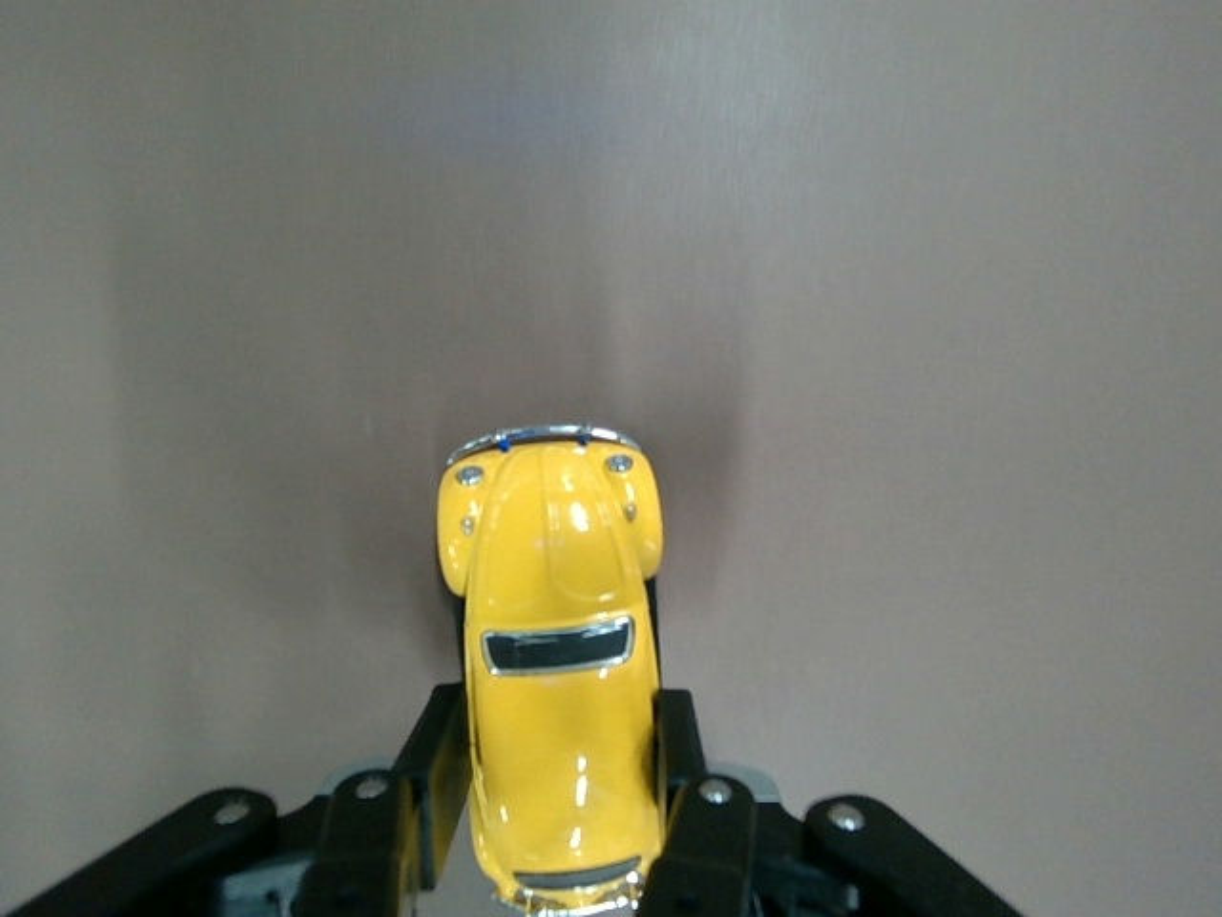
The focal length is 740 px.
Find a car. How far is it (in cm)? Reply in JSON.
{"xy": [554, 650], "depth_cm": 13.9}
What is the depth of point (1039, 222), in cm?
16.2
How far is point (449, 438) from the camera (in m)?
0.160
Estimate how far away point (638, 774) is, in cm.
14.5
